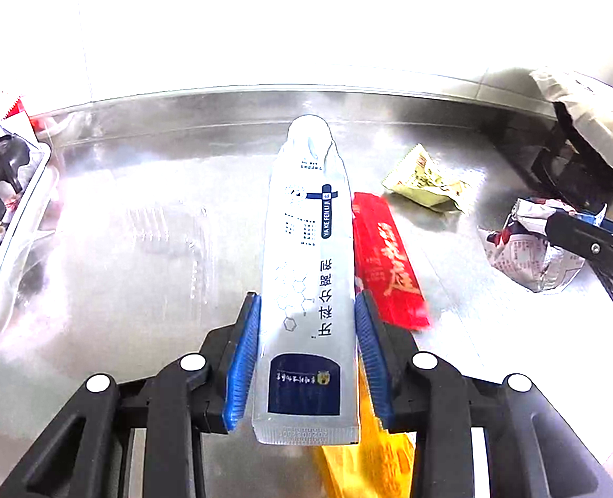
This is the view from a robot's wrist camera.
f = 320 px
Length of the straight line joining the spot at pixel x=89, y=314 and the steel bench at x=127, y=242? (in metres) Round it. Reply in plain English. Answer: 0.07 m
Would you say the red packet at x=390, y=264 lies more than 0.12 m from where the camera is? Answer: Yes.
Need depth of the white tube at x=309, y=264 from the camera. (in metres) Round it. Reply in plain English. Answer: Roughly 0.13 m from the viewpoint.
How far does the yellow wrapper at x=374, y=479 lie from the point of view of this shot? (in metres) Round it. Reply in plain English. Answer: 0.16 m or so.
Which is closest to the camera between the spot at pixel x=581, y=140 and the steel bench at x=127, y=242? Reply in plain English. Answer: The steel bench at x=127, y=242 is nearer.
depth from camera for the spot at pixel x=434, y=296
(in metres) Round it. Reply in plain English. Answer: The depth is 0.26 m.
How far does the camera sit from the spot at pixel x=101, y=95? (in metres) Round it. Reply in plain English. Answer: The camera is 0.30 m from the spot at pixel x=101, y=95.
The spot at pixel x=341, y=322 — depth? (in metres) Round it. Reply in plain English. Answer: I'd estimate 0.12 m.
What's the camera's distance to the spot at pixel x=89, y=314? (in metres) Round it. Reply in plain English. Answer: Around 0.20 m.
